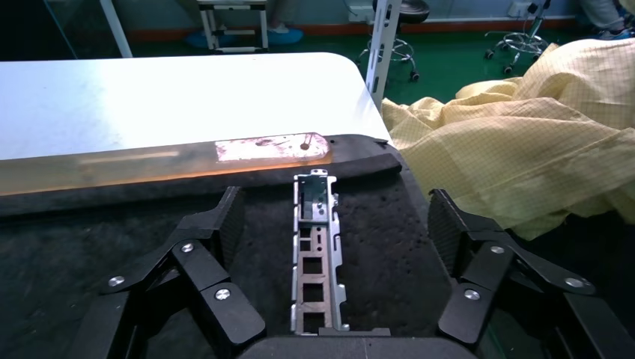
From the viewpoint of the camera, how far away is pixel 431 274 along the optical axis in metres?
0.25

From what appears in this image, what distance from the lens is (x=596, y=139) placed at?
1.081 feet

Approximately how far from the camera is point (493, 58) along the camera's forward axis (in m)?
2.36

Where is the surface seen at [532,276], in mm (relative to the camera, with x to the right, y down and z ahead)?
(64, 28, 98)

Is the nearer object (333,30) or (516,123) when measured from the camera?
(516,123)

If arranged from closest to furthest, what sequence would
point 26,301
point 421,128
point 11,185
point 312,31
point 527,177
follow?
1. point 26,301
2. point 11,185
3. point 527,177
4. point 421,128
5. point 312,31

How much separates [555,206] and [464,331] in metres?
0.34

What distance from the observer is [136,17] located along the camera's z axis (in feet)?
6.76

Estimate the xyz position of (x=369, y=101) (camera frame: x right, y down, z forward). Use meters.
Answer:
(0.069, -0.113, 0.451)

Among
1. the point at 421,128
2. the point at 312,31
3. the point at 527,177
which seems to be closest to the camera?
the point at 527,177

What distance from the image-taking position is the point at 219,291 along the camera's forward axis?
3.41 inches

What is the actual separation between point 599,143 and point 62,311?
1.584 feet

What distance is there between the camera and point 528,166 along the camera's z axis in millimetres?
352

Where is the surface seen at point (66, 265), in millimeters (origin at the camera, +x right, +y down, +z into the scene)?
(-182, 60, 232)

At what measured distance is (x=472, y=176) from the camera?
14.70 inches

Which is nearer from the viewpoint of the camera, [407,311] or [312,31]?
[407,311]

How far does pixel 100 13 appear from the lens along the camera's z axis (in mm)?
1733

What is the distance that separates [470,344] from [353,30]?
8.529 ft

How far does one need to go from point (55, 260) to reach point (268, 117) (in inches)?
9.86

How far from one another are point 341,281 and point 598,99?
0.38 m

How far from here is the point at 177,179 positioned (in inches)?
11.15

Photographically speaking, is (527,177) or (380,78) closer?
(527,177)

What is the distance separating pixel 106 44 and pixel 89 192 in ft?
6.34
